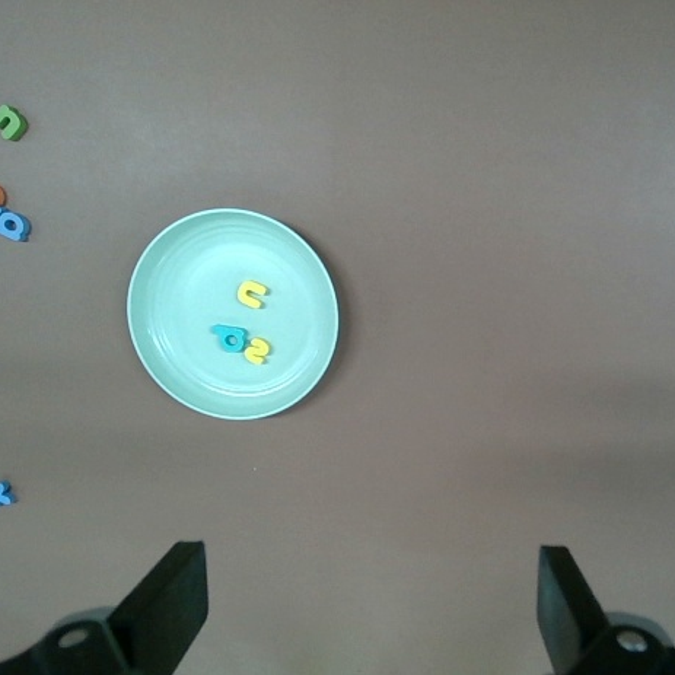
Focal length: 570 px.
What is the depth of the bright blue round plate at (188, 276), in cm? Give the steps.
Actual size ≈ 19.9 cm
Opposite edges: (232, 209), (232, 419)
Size in the image = 419 - 209 = 210 px
Depth = focal length × actual size / size in the image = 570 × 19.9 / 210 = 54.0 cm
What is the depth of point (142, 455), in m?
0.580
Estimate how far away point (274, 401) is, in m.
0.548
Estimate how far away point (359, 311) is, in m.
0.546
